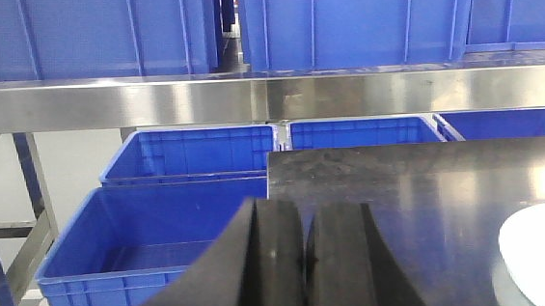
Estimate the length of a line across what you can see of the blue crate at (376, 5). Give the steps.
True size ≈ 32.0 cm
Edges: (239, 10), (469, 3)
Apparent size = √((469 - 239)² + (10 - 3)²) = 230 px
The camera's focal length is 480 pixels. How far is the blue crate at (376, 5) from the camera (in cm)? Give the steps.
Distance from the camera = focal length · true size / apparent size = 480 · 32.0 / 230 = 66.8 cm
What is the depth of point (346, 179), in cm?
57.1
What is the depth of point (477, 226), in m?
0.471
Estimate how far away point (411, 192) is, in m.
0.535
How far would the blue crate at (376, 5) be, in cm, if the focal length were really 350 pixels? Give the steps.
Distance from the camera = focal length · true size / apparent size = 350 · 32.0 / 230 = 48.7 cm
